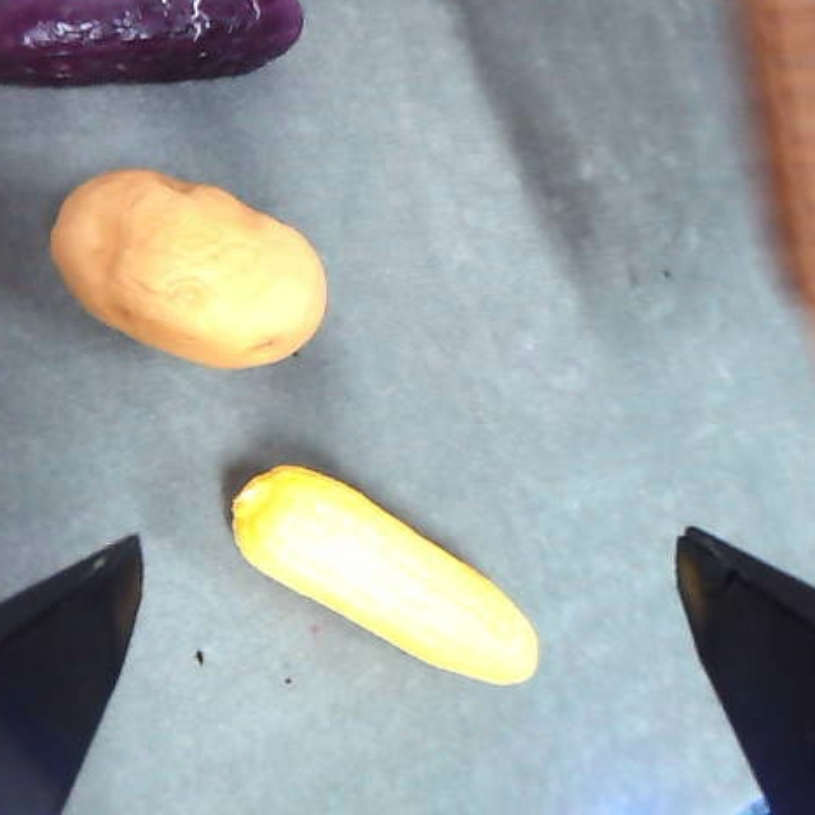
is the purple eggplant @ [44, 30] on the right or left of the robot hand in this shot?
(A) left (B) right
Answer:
(A)
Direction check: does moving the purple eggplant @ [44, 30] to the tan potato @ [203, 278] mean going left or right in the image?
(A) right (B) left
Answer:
(A)
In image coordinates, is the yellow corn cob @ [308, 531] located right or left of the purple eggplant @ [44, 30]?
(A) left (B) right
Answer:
(B)
